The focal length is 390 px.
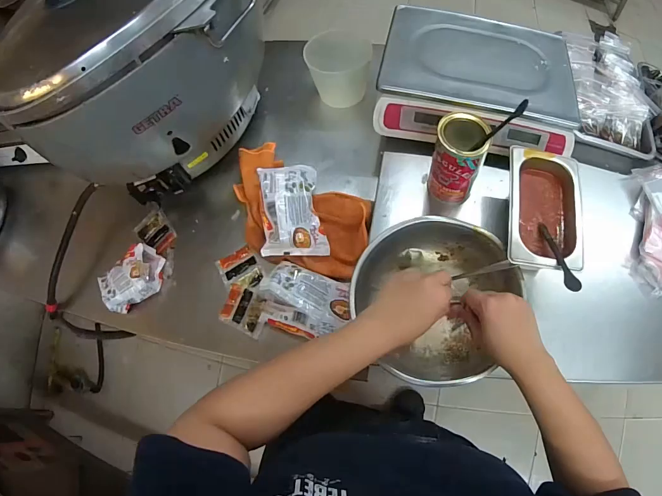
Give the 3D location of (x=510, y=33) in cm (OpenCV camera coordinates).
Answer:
(30.3, -38.8, 56.4)

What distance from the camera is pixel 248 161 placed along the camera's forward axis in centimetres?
66.7

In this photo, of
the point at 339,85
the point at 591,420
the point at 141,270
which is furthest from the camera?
the point at 339,85

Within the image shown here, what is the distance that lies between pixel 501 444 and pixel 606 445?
74.7cm

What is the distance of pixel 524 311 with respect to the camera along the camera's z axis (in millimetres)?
386

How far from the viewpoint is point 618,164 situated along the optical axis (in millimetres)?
570

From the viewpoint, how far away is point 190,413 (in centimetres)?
33.9

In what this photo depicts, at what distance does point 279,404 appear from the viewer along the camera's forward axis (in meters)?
0.350

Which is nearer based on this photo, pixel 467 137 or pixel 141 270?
pixel 467 137

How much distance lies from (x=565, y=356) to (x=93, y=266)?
87.7 cm

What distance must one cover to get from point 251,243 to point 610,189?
648 millimetres

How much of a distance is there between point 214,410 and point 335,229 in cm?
36.8

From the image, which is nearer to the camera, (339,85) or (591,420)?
(591,420)

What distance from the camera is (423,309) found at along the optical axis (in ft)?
1.293

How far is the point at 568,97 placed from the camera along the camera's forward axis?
51.3 cm

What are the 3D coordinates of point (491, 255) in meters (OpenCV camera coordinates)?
(0.215, 0.009, 0.495)

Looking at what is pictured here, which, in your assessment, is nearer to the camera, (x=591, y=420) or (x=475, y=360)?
(x=591, y=420)

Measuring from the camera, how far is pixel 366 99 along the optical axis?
740mm

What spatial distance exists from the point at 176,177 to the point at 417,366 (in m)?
0.495

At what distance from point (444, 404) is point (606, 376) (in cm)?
80.3

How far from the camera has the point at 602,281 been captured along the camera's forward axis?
529 mm

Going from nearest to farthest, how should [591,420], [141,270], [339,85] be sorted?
[591,420], [141,270], [339,85]

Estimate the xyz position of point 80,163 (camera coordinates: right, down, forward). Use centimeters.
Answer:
(-42.5, -14.1, 54.7)
